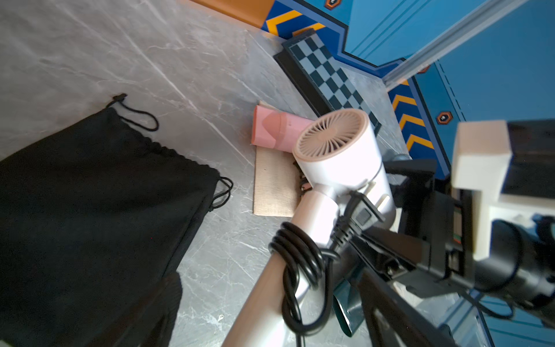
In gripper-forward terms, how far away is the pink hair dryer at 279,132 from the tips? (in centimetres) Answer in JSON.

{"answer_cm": 26.1}

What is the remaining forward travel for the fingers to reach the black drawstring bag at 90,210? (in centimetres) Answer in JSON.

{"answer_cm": 9.6}

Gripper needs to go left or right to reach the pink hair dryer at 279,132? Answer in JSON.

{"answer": "right"}

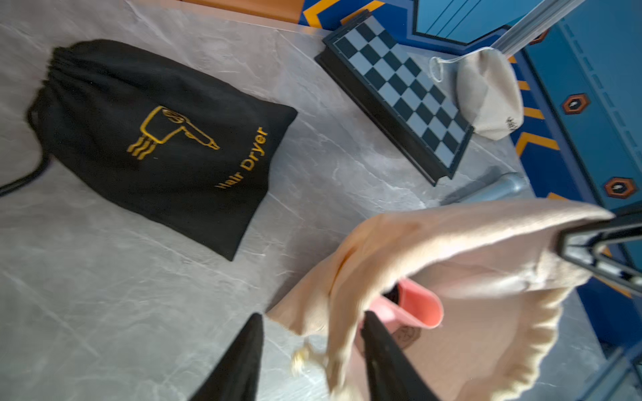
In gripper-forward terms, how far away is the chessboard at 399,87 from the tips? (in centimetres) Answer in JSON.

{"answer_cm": 39.3}

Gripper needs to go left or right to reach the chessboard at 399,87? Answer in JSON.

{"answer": "right"}

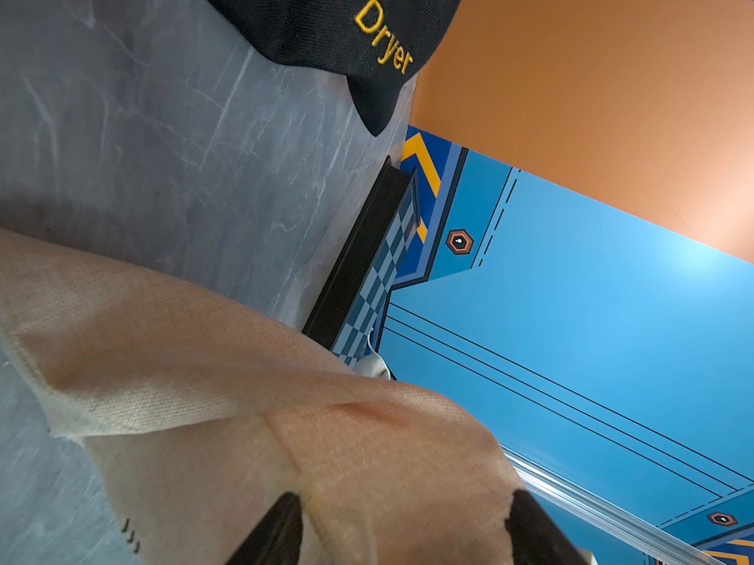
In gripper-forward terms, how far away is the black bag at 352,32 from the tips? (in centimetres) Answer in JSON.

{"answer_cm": 14.6}

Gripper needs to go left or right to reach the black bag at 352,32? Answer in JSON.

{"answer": "left"}

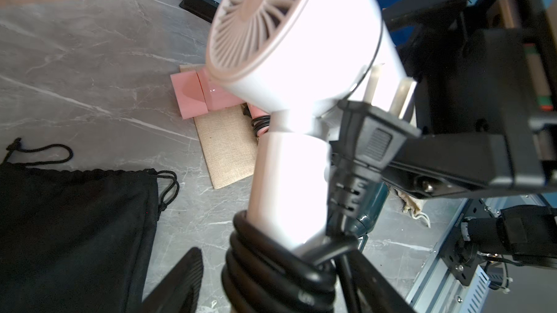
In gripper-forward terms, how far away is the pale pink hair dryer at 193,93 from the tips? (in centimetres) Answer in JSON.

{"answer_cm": 24.5}

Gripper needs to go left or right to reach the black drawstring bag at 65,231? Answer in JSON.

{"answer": "left"}

